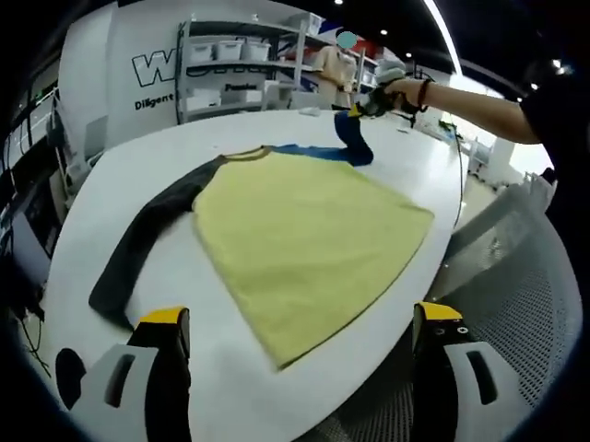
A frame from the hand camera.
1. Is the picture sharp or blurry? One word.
Blurry
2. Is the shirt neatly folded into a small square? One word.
No
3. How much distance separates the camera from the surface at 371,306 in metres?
About 0.181 meters.
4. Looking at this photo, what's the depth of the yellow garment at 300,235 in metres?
About 0.254 meters.
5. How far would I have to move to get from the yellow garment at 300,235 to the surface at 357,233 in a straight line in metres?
About 0.081 meters.
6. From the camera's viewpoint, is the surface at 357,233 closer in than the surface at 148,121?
Yes.
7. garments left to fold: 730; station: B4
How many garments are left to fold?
There are 730 garments left to fold.
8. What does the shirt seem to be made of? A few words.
Soft knitted fabric
